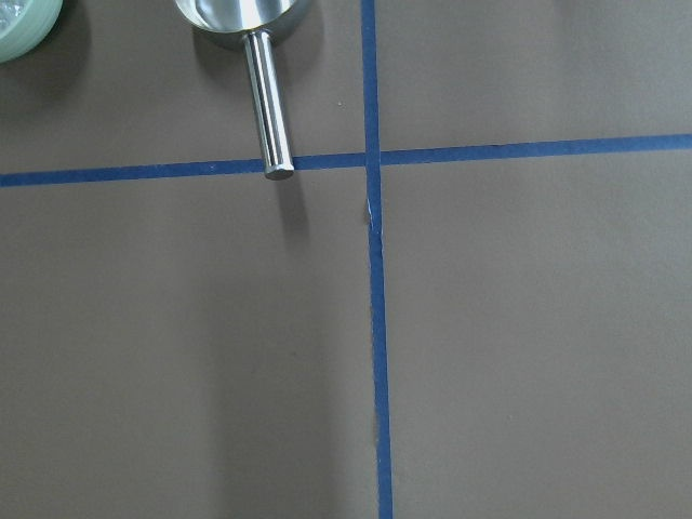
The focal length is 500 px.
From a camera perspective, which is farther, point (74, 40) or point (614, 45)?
point (74, 40)

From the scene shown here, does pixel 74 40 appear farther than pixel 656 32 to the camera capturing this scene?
Yes

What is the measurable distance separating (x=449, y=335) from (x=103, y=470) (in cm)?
27.7

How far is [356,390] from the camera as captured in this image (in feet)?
1.18

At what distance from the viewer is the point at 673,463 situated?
1.128 ft

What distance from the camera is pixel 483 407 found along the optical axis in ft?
1.16

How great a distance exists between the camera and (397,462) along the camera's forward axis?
0.36 metres

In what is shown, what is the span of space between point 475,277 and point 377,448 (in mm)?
141

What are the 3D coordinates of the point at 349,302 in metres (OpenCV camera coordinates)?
(0.002, 0.032, 0.362)

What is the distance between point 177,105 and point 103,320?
0.561 feet

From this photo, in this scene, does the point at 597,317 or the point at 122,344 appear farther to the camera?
the point at 122,344

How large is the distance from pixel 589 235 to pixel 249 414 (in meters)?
0.28

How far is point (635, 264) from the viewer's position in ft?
1.14

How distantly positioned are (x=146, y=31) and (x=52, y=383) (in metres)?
0.28

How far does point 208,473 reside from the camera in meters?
0.37

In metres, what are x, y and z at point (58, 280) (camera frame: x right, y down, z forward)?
(-0.219, 0.017, 0.379)

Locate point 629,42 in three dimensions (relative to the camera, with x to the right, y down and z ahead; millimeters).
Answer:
(198, -151, 349)

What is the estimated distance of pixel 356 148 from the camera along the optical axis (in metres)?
0.36

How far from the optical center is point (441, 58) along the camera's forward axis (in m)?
0.36

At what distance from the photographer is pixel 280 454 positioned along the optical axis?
0.36 m

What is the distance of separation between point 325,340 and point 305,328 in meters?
0.02
